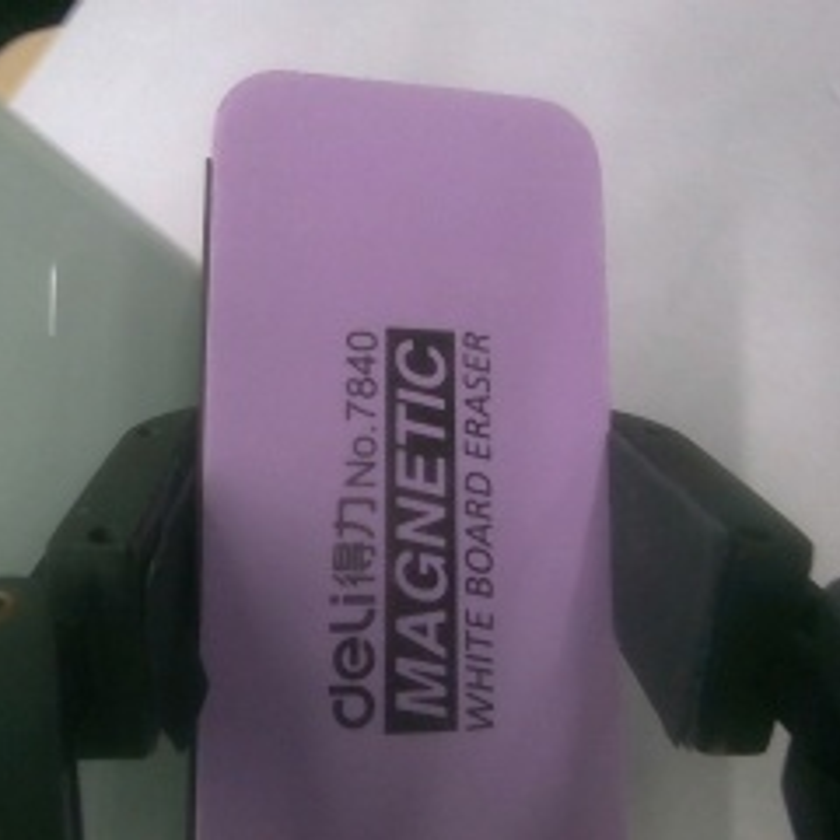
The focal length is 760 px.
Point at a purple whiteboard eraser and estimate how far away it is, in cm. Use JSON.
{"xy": [411, 719], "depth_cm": 7.7}
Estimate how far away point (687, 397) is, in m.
0.16
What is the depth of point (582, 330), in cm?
8.5
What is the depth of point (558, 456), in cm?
8.3
